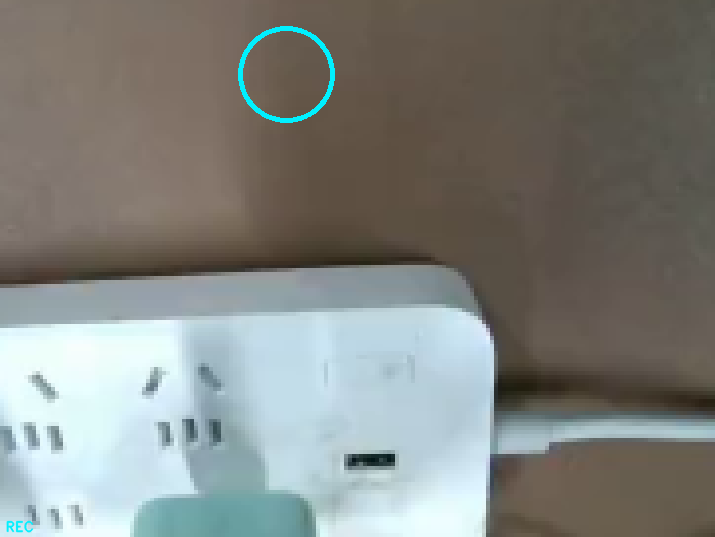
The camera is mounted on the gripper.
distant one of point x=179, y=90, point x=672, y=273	point x=672, y=273
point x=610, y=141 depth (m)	0.177
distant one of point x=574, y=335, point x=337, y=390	point x=574, y=335
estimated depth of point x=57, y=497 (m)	0.171
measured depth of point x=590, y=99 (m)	0.173
